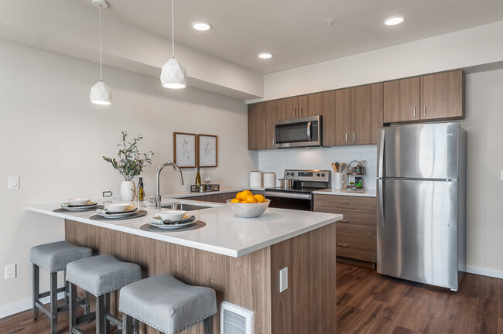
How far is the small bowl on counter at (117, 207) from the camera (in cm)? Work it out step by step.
Opposite edges: (104, 207), (130, 206)
True span ~ 17.0 cm
Span in pixels = sqrt((130 - 104)**2 + (207 - 206)**2) = 26 px
Focal length ~ 310 px
Depth = focal length * true span / span in pixels = 310 * 17.0 / 26 = 202.7 cm
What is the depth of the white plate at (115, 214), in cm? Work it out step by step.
Opposite edges: (96, 213), (137, 213)
True span ~ 26.9 cm
Span in pixels = 137 - 96 = 41 px
Depth = focal length * true span / span in pixels = 310 * 26.9 / 41 = 203.4 cm
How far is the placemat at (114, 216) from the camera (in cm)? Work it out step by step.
Opposite edges: (88, 218), (146, 214)
True span ~ 38.6 cm
Span in pixels = sqrt((146 - 88)**2 + (218 - 214)**2) = 58 px
Depth = focal length * true span / span in pixels = 310 * 38.6 / 58 = 206.3 cm
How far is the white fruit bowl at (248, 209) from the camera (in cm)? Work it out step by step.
Opposite edges: (226, 203), (270, 200)
True span ~ 26.7 cm
Span in pixels = sqrt((270 - 226)**2 + (203 - 200)**2) = 44 px
Depth = focal length * true span / span in pixels = 310 * 26.7 / 44 = 188.1 cm
